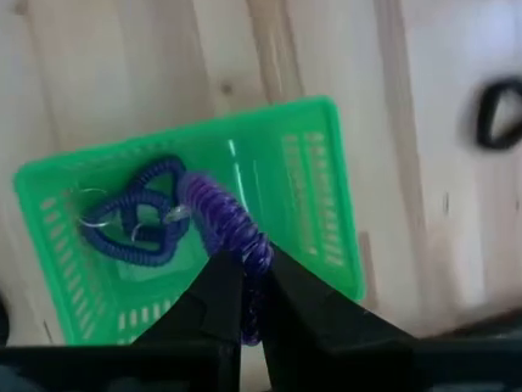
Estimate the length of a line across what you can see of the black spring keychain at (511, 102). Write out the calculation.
True size ≈ 4.8 cm
Edge pixels: (511, 77), (511, 147)
Apparent size = 147 - 77 = 70 px
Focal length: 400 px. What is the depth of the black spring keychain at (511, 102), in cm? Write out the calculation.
Distance from the camera = focal length · true size / apparent size = 400 · 4.8 / 70 = 27.4 cm
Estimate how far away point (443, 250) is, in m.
0.281
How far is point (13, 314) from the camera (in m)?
0.235
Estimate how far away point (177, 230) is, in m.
0.227
